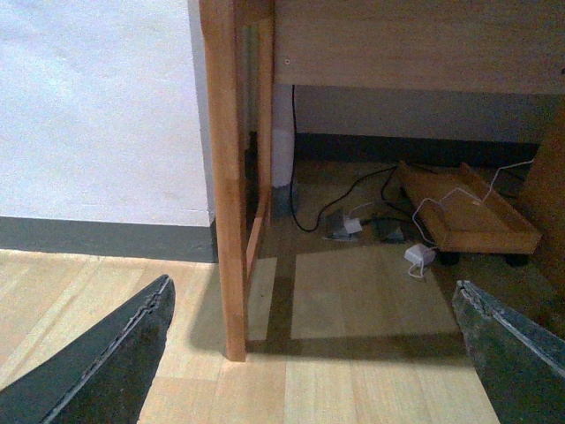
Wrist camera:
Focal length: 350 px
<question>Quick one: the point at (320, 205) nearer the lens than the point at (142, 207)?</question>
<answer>No.</answer>
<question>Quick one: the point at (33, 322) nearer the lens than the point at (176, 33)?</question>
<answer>No.</answer>
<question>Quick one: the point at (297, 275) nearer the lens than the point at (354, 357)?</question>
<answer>No.</answer>
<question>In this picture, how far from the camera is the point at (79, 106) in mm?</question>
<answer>Roughly 701 millimeters.</answer>
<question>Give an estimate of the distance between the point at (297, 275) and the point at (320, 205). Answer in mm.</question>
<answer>Roughly 323 millimeters.</answer>
